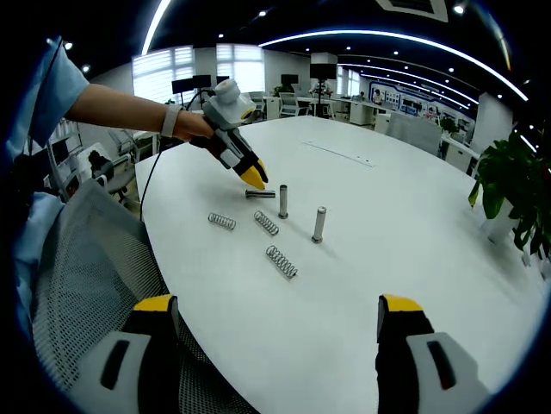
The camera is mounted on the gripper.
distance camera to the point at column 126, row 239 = 25.3 cm
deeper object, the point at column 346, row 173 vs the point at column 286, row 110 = The point at column 286, row 110
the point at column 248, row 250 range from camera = 25.9 cm
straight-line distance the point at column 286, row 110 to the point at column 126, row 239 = 373.0 cm
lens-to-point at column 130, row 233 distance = 27.6 cm
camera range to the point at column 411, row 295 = 18.3 cm
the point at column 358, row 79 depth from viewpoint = 539.3 cm
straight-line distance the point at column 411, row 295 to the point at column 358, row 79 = 819.4 cm
